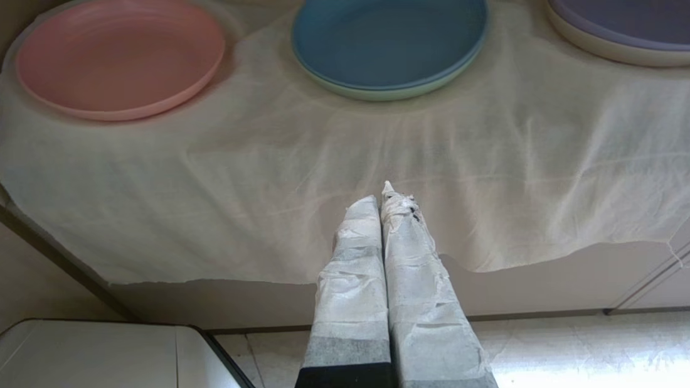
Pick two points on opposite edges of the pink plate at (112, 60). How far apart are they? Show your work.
Physical size ≈ 19.3 cm
Edge pixels: (15, 60), (222, 60)
Apparent size = 222 − 15 = 207 px
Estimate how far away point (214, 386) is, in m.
0.472
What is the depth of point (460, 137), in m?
0.374
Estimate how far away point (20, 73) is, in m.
0.372
